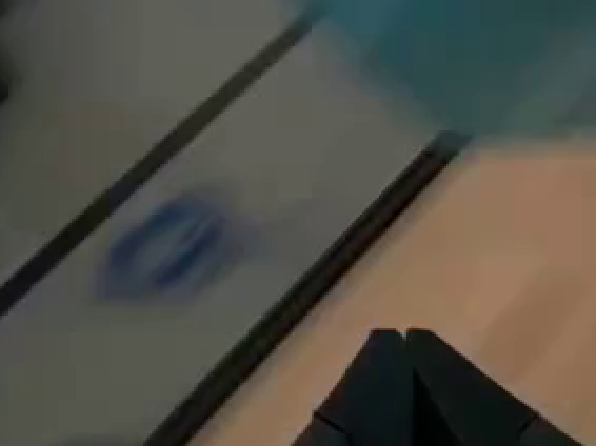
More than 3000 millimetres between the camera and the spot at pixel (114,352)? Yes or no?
no
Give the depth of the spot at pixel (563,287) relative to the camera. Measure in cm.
It's roughly 53.1 centimetres from the lens.
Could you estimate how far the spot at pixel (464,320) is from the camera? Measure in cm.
Looks like 53.3 centimetres.
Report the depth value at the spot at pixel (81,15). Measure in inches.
Approximately 87.9 inches.
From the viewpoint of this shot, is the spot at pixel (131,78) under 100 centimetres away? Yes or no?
no
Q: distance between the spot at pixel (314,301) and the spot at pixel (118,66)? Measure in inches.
~65.2 inches
